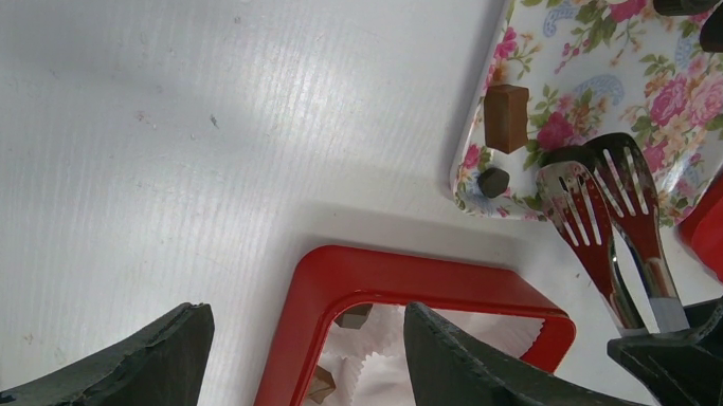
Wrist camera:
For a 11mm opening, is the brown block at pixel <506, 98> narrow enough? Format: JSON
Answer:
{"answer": false}
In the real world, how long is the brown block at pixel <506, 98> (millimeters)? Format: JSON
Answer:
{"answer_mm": 37}
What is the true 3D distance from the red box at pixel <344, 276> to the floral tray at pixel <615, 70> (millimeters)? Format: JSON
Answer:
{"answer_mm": 208}
